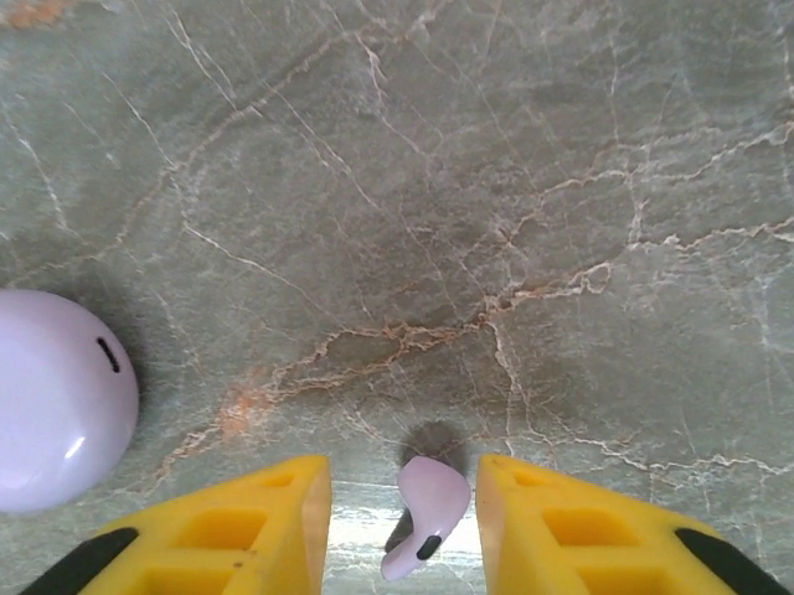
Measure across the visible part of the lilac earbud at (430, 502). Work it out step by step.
True size ~ 2.2 cm
Opposite edges: (419, 565), (438, 463)
Size in the image = sqrt((438 - 419)**2 + (565 - 463)**2) = 104 px
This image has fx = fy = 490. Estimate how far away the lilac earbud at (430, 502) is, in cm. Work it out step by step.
Depth = focal length * true size / size in the image = 490 * 2.2 / 104 = 10.4 cm
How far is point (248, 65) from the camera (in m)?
0.102
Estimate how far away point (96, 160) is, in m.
0.109
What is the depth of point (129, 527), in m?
0.064
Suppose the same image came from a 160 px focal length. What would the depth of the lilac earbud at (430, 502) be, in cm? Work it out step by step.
Depth = focal length * true size / size in the image = 160 * 2.2 / 104 = 3.4 cm
